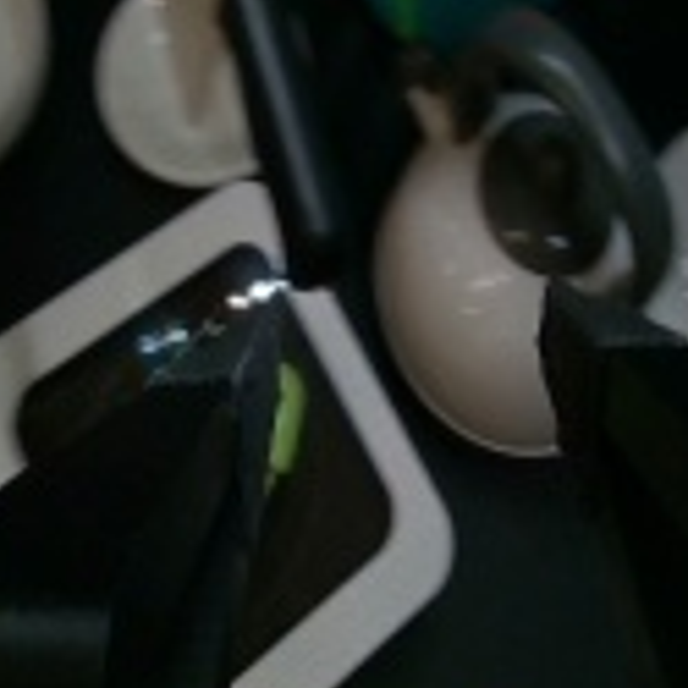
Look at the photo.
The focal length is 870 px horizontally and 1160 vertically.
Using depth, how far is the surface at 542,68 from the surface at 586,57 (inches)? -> It comes to 0.6 in.
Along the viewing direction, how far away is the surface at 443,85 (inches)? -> It's about 14.5 in away.
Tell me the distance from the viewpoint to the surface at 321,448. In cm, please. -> Somewhere near 35.1 cm.
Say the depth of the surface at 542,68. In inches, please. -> Roughly 12.1 in from the viewpoint.
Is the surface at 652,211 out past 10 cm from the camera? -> Yes
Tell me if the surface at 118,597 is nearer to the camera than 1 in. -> No
